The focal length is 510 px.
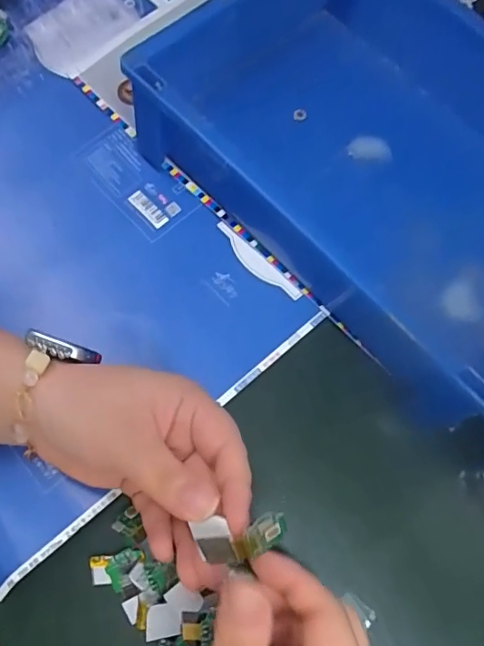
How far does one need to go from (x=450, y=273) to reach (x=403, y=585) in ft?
0.653

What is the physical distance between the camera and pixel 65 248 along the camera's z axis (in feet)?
1.187

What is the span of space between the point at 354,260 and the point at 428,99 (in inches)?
7.00

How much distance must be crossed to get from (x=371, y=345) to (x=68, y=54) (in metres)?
0.314

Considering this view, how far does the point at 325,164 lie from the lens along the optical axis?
1.262ft

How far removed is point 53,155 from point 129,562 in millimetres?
291

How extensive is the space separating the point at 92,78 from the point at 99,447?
30.5cm

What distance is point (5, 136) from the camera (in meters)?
0.382

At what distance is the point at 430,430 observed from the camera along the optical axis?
334mm

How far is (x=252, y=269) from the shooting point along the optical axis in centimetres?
36.2

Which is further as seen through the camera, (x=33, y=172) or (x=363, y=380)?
(x=33, y=172)

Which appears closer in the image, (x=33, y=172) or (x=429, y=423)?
(x=429, y=423)

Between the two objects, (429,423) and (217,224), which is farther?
(217,224)

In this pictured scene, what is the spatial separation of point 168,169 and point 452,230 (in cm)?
20.4

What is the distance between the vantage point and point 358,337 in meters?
0.347

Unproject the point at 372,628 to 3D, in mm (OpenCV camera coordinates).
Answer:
(74, 180, 291)

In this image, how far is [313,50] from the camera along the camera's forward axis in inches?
16.78

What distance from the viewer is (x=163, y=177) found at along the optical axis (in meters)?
0.381

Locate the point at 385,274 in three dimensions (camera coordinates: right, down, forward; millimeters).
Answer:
(85, -25, 337)

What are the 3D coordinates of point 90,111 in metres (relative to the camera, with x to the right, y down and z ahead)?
(-0.118, -0.154, 0.395)

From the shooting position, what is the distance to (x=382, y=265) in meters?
0.338
